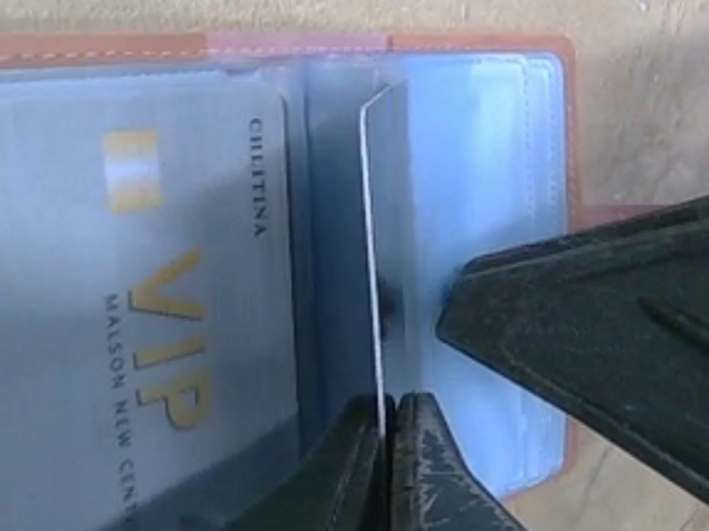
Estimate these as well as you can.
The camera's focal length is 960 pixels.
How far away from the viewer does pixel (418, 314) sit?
17.8 centimeters.
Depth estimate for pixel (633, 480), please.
26.5 centimeters.
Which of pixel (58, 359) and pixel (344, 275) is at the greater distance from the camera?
Pixel (344, 275).
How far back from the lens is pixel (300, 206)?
15.8 centimeters.
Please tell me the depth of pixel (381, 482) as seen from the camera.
11.3 centimeters.
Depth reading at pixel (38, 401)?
12.9 centimeters.
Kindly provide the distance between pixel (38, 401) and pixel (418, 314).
7.2 centimeters.
